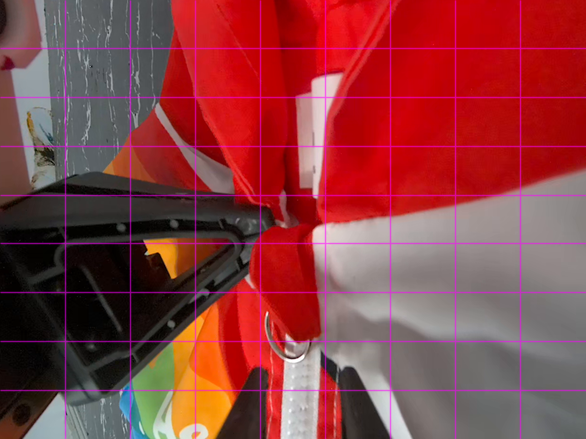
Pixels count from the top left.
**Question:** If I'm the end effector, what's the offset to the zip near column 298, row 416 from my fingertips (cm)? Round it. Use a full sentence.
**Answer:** Expressed in the hand's own frame, the displacement to the zip near column 298, row 416 is 0 cm to the left, 1 cm down and 0 cm back.

